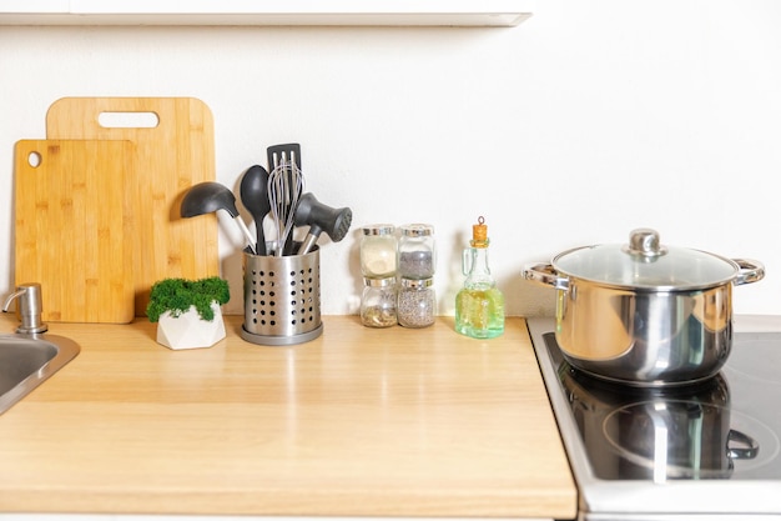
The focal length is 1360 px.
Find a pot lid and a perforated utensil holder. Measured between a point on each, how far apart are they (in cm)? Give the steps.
Pot lid: at (648, 264), depth ≈ 178.3 cm
Perforated utensil holder: at (281, 299), depth ≈ 193.4 cm
Gap across the image ≈ 49.5 cm
Depth gap = 193.4 - 178.3 = 15.1 cm
Distance = sqrt(gap across the image^2 + depth gap^2) = sqrt(49.5^2 + 15.1^2) = 51.8 cm
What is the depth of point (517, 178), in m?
2.034
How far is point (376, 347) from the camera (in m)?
1.936
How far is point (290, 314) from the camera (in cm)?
194.2
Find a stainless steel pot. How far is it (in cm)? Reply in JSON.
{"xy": [645, 309], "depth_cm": 172.6}
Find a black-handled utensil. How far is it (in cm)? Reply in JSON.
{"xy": [256, 200], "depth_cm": 199.2}
